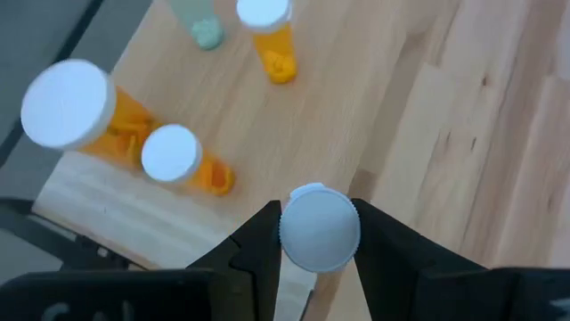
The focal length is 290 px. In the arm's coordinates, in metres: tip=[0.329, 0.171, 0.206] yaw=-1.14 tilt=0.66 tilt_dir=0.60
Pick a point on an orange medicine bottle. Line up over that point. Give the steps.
Orange medicine bottle: pixel (84, 117)
Going straight down, the gripper lands at: (314, 213)
Error right in the picture: about -0.105 m
Error up in the picture: about 0.046 m
Picture right, in the arm's axes = (cos(yaw), sin(yaw)) = (cos(-1.14), sin(-1.14)) = (0.418, -0.909)
Picture up, in the arm's axes = (-sin(yaw), cos(yaw)) = (0.909, 0.418)
Move = error right * picture right + error up * picture up = -0.105 * (0.418, -0.909) + 0.046 * (0.909, 0.418) = (-0.002, 0.115) m
New position = tip + move = (0.329, 0.171) + (-0.002, 0.115) = (0.327, 0.286) m
Distance to move = sqrt((-0.002)^2 + 0.115^2) = 0.115 m
Lined up to begin with (within 0.02 m)? 0.115 >= 0.02, so no
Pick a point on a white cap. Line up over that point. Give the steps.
White cap: pixel (69, 97)
Going straight down, the gripper lands at: (314, 213)
Error right in the picture: about -0.115 m
Error up in the picture: about 0.057 m
Picture right, in the arm's axes = (cos(yaw), sin(yaw)) = (cos(-1.14), sin(-1.14)) = (0.418, -0.909)
Picture up, in the arm's axes = (-sin(yaw), cos(yaw)) = (0.909, 0.418)
Move = error right * picture right + error up * picture up = -0.115 * (0.418, -0.909) + 0.057 * (0.909, 0.418) = (0.004, 0.128) m
New position = tip + move = (0.329, 0.171) + (0.004, 0.128) = (0.333, 0.299) m
Distance to move = sqrt(0.004^2 + 0.128^2) = 0.128 m
Lined up to begin with (within 0.02 m)? 0.128 >= 0.02, so no
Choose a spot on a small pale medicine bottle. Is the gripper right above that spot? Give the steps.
Small pale medicine bottle: pixel (179, 163)
Going straight down, the gripper lands at: (314, 213)
Error right in the picture: about -0.058 m
Error up in the picture: about 0.024 m
Picture right, in the arm's axes = (cos(yaw), sin(yaw)) = (cos(-1.14), sin(-1.14)) = (0.418, -0.909)
Picture up, in the arm's axes = (-sin(yaw), cos(yaw)) = (0.909, 0.418)
Move = error right * picture right + error up * picture up = -0.058 * (0.418, -0.909) + 0.024 * (0.909, 0.418) = (-0.002, 0.063) m
New position = tip + move = (0.329, 0.171) + (-0.002, 0.063) = (0.327, 0.234) m
Distance to move = sqrt((-0.002)^2 + 0.063^2) = 0.063 m
Lined up (within 0.02 m)? 0.063 >= 0.02, so no
